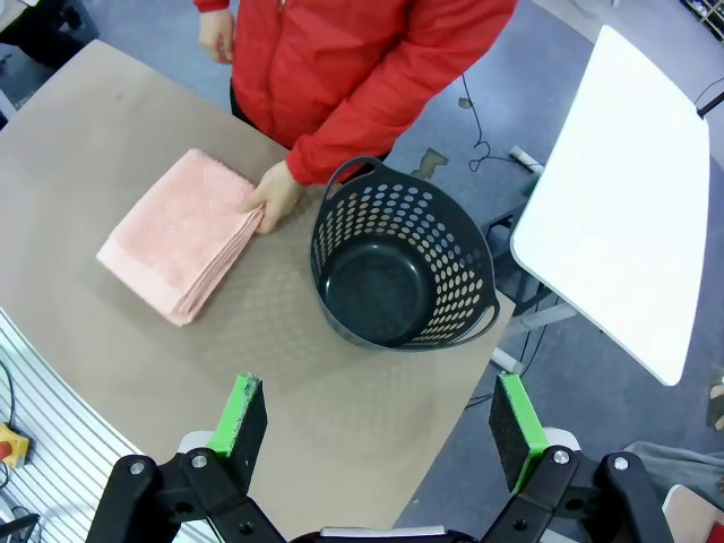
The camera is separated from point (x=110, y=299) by 626mm.
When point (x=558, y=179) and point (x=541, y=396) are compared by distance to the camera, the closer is point (x=558, y=179).
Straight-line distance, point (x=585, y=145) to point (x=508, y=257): 761mm.
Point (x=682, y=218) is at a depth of 954mm.
